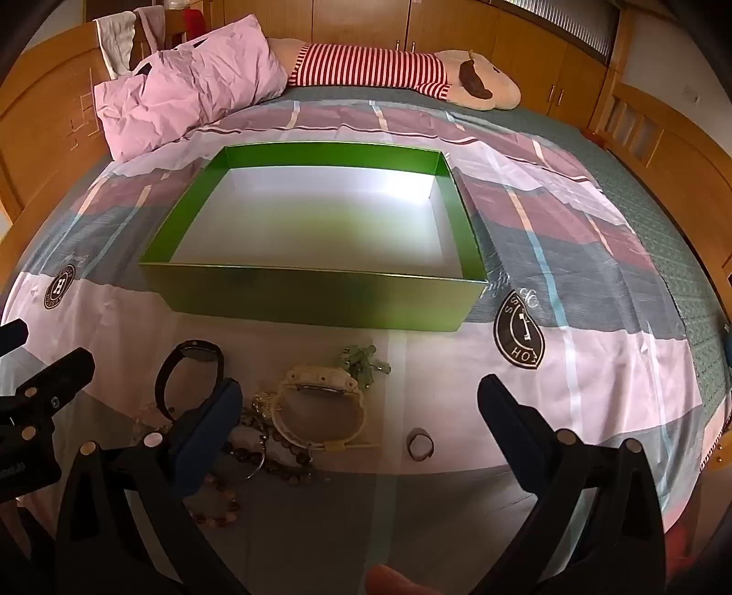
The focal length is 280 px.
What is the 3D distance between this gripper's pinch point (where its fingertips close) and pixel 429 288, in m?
0.09

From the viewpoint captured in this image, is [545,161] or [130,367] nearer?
[130,367]

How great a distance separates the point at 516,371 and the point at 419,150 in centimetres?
26.3

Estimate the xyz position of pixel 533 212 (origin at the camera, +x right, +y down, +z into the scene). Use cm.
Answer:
(27.0, -13.6, 36.8)

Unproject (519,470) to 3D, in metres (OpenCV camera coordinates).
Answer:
(0.051, 0.055, 0.068)

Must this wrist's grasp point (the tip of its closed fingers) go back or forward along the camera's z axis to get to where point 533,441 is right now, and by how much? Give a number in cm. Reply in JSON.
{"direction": "back", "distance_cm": 6.5}

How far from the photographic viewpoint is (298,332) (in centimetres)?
23.3

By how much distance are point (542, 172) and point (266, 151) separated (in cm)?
54.7

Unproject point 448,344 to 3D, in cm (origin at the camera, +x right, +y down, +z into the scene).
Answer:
(7.6, 4.0, 23.4)

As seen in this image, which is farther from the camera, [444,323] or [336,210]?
[336,210]

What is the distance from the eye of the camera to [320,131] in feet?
1.59

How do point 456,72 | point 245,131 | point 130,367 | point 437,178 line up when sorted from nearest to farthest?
1. point 130,367
2. point 437,178
3. point 245,131
4. point 456,72

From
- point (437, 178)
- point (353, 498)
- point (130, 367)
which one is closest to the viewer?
point (353, 498)

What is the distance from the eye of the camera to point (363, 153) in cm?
30.5

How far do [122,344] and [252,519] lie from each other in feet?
0.68

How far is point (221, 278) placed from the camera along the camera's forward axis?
0.19m

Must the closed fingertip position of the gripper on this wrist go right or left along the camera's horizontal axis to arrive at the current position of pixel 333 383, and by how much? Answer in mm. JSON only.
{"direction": "left", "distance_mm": 21}

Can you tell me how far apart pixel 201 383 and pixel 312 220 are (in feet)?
0.69

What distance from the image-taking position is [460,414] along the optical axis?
0.650 feet

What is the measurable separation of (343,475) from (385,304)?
130 mm

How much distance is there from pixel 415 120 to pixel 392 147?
34.6cm

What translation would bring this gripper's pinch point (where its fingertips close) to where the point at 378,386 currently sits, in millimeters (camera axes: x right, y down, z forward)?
(12, 31, 81)

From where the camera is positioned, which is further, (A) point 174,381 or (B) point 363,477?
(A) point 174,381

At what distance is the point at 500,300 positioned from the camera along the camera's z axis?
0.25m

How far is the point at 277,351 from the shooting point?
0.22 m

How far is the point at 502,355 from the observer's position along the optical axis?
0.23 m

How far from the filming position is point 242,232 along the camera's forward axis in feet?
0.98
